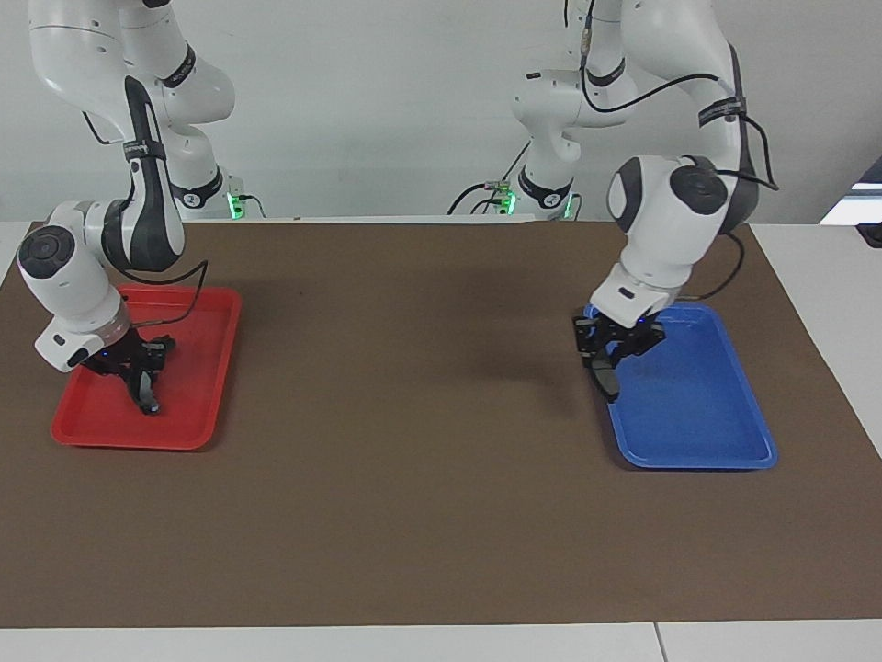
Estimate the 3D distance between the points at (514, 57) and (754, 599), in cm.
141.1
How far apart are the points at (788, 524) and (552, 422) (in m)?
0.379
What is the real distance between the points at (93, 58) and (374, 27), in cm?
99.0
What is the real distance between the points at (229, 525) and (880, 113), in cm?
230.2
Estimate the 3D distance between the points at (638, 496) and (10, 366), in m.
1.098
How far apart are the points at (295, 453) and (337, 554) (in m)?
0.176
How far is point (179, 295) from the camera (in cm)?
109.0
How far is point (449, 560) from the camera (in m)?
0.838
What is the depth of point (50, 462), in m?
0.911
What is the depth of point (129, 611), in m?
0.788
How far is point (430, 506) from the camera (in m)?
0.880
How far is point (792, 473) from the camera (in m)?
0.929
